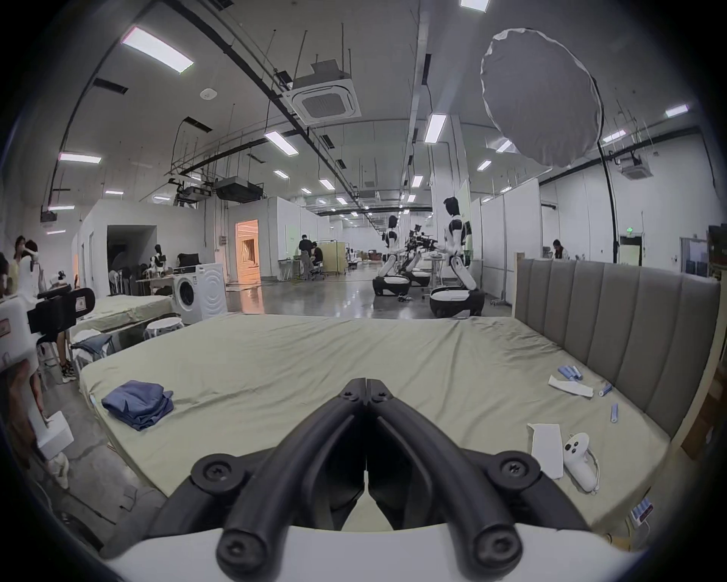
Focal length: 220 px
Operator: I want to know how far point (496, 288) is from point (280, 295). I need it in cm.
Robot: 475.6 cm or so.
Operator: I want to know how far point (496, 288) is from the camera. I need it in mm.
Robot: That's 3410 mm.
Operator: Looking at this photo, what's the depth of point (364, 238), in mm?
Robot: About 7919 mm.
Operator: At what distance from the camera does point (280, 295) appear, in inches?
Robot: Estimated at 199.7 in.
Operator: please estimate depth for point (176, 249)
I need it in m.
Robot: It's roughly 5.434 m from the lens.
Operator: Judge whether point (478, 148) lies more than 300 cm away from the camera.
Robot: yes
